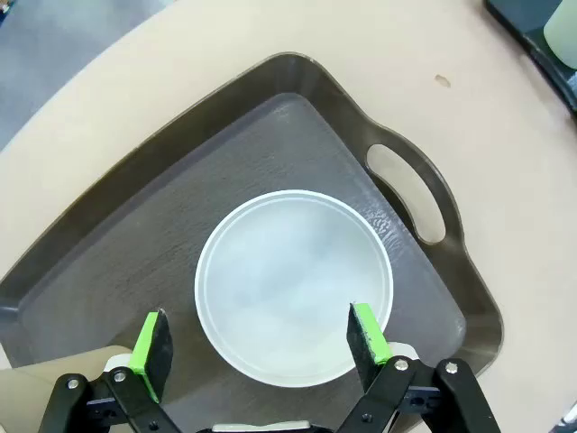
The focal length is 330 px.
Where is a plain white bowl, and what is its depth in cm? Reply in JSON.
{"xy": [294, 285], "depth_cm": 22.5}
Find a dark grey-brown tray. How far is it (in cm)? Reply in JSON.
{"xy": [109, 271], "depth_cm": 24.6}
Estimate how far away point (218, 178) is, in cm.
24.9
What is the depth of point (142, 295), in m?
0.24
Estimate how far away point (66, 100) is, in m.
0.28
